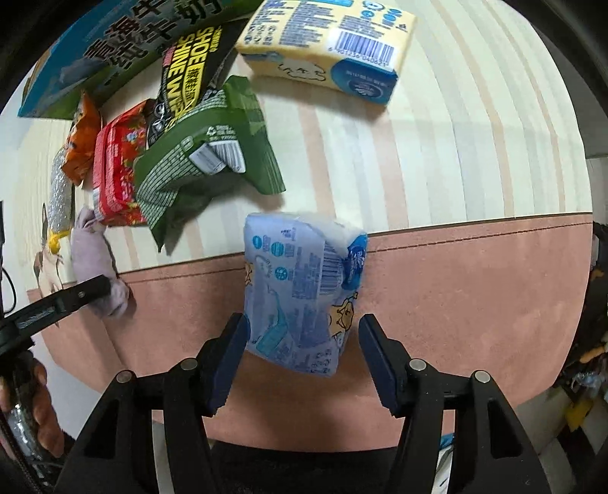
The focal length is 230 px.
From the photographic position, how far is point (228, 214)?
15.7 centimetres

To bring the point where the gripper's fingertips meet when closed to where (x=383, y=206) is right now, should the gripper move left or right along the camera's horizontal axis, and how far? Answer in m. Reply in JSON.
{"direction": "right", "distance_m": 0.049}

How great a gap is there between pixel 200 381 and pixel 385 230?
13.0 centimetres

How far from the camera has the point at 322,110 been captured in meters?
0.132

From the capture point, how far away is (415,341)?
0.507 ft

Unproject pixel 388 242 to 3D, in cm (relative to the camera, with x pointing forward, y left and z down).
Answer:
(14.4, -5.4, -1.0)

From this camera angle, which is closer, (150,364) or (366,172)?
(366,172)

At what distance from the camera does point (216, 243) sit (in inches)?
6.41

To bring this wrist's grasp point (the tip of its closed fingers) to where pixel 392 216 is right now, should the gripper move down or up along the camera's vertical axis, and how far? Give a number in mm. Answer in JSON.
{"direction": "up", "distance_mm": 63}

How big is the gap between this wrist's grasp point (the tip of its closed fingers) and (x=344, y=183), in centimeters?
8.7

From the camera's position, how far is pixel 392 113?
12.5 centimetres

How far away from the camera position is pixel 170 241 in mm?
170

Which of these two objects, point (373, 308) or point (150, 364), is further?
point (150, 364)

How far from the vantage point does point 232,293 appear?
170mm

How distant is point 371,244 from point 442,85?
0.436ft

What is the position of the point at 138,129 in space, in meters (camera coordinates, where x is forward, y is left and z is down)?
(0.143, 0.143, -0.111)

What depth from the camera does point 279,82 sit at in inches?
5.16

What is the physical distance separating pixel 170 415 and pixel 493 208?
20.4cm

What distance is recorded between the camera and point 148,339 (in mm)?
202

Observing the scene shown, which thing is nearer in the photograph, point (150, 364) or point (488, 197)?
point (488, 197)

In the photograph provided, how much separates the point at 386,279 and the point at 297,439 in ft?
0.681

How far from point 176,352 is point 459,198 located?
0.903ft

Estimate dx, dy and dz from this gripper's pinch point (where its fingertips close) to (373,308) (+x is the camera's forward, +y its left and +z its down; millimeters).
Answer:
(26, -47, -2)

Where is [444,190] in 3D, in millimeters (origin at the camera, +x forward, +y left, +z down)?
(131, -92, -45)

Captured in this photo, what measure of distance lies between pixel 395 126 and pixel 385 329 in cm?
13.9
